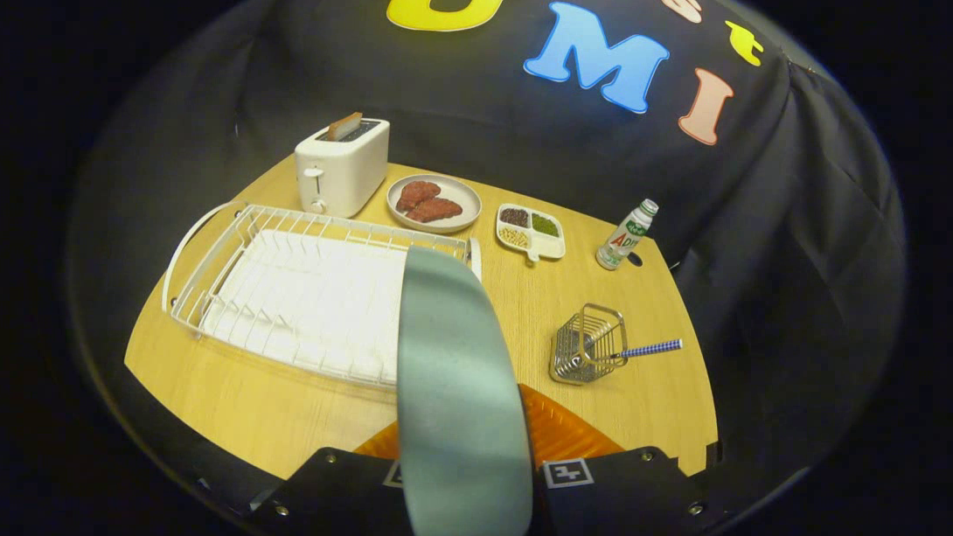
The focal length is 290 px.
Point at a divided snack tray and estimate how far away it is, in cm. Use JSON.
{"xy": [545, 247], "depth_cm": 58.1}
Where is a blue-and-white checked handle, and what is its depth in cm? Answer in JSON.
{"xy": [635, 351], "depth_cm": 32.5}
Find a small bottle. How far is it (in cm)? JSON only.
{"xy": [630, 232], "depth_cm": 53.6}
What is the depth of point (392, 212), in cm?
50.9
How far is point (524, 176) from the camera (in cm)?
71.2
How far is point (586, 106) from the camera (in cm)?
55.6
